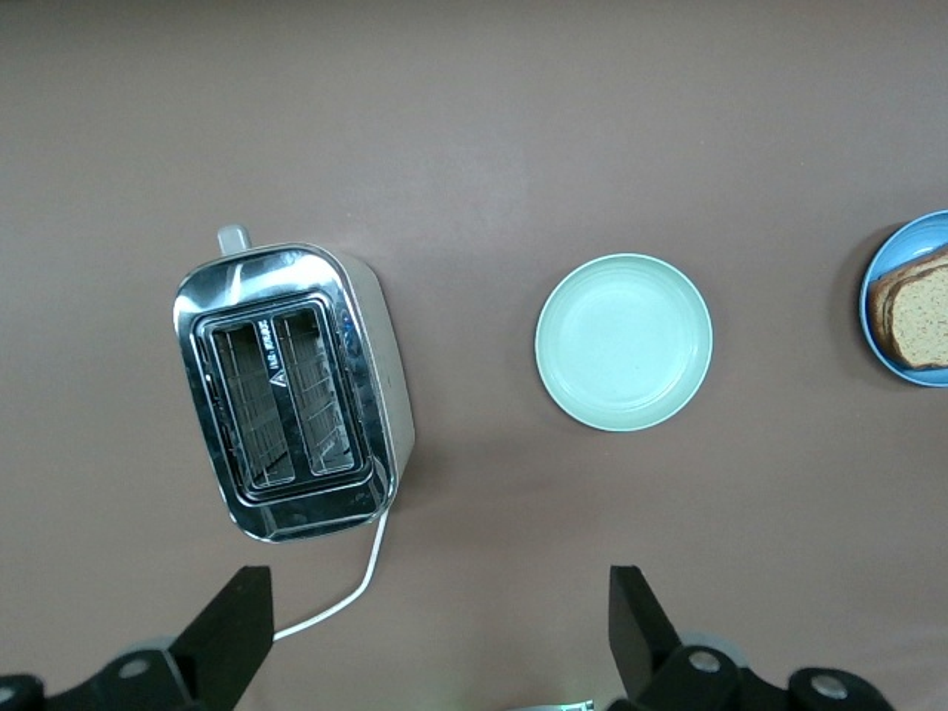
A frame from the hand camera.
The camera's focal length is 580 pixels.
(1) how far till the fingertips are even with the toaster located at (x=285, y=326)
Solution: around 0.326m
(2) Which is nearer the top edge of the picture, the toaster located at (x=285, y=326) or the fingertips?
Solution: the toaster located at (x=285, y=326)
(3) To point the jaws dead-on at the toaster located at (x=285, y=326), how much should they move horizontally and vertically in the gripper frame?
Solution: left by 0.154m, up by 0.064m
